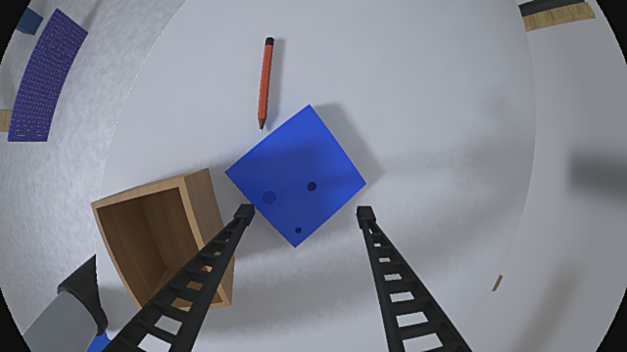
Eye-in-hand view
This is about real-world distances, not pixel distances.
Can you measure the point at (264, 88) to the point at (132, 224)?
approximately 0.157 m
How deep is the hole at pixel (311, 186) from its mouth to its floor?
approximately 0.007 m
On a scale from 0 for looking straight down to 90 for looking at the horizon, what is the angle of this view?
approximately 18°
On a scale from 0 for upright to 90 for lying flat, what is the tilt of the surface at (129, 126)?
approximately 90°
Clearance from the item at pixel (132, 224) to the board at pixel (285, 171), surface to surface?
approximately 0.016 m
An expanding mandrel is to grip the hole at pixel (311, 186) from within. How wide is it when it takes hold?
approximately 0.008 m
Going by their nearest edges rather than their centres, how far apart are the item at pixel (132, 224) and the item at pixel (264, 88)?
approximately 0.053 m
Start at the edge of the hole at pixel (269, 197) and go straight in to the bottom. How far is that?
approximately 0.004 m
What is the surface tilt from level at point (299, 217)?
approximately 0°
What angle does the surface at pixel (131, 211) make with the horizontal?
approximately 90°
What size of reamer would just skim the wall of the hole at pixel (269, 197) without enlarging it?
approximately 0.011 m
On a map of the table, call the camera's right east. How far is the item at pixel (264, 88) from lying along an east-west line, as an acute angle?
approximately 87°
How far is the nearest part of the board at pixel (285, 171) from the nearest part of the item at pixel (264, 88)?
approximately 0.005 m
